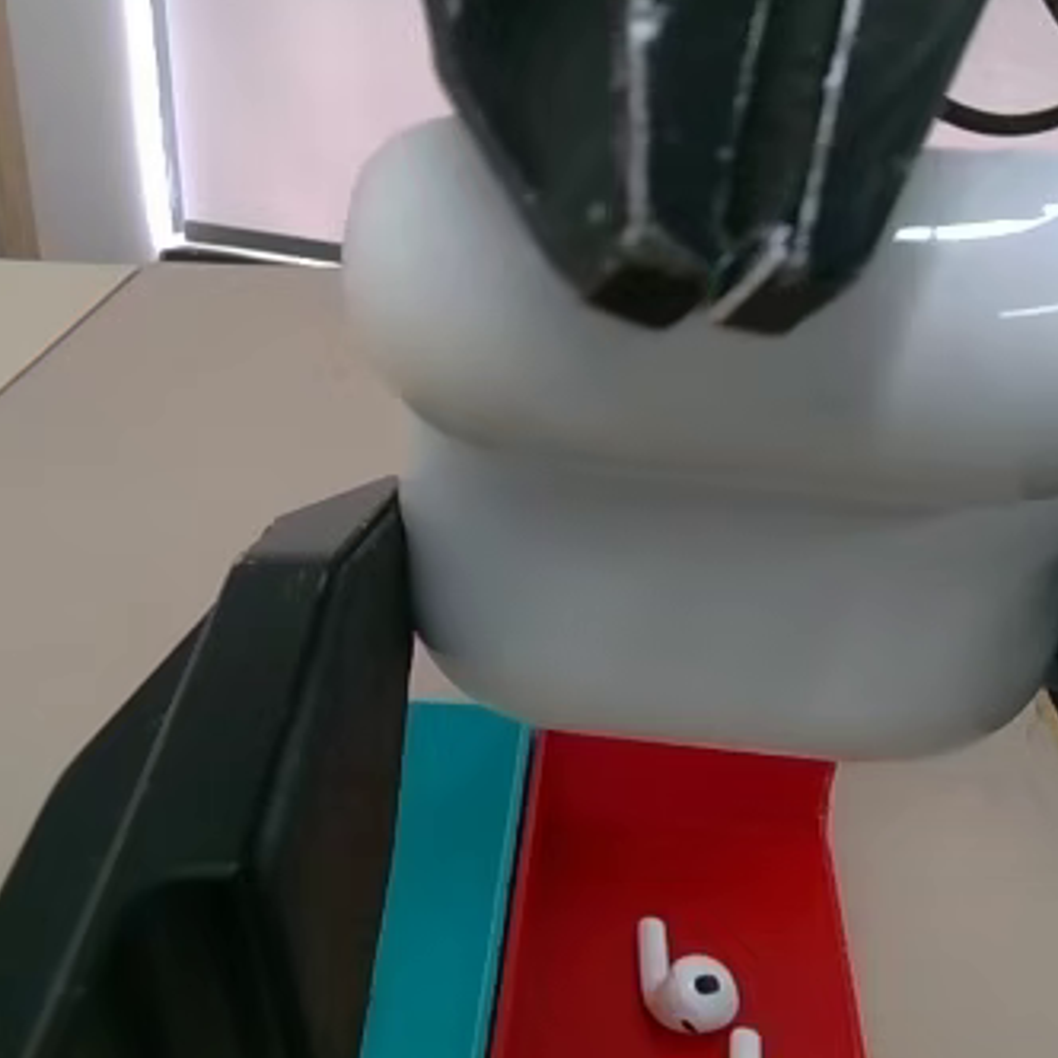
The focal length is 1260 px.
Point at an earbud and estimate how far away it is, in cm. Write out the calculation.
Pixel: (693, 999)
Edges: (638, 975), (728, 975)
Size in pixels = 728 - 638 = 90 px
True size ≈ 1.8 cm
Depth = focal length × true size / size in pixels = 1260 × 1.8 / 90 = 25.2 cm
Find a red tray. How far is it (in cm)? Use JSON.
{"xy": [594, 1053], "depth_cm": 24.6}
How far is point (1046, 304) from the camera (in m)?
0.070
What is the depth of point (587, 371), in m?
0.074
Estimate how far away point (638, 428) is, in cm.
7.5
